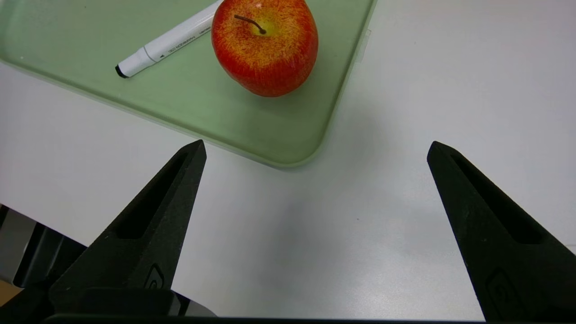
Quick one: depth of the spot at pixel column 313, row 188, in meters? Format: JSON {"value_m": 0.253}
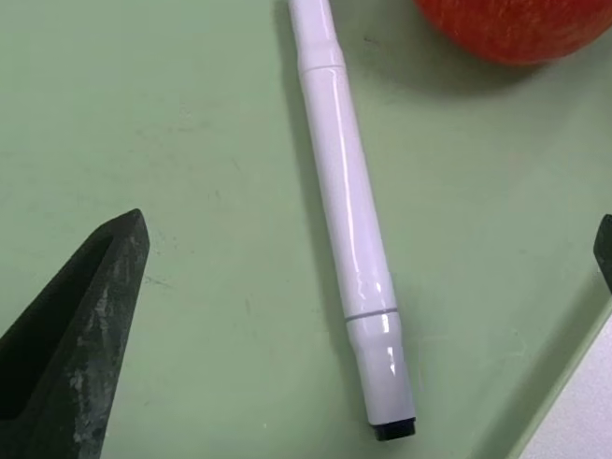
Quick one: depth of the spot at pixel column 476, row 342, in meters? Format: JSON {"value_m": 0.188}
